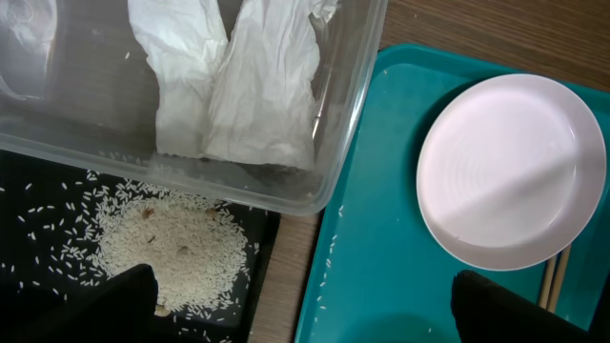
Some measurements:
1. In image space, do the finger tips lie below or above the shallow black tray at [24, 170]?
Below
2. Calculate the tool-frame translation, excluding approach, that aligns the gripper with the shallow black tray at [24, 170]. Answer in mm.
Left 255 mm, down 48 mm
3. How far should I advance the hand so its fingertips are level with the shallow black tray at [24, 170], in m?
0.179 m
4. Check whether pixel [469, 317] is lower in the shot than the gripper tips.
Yes
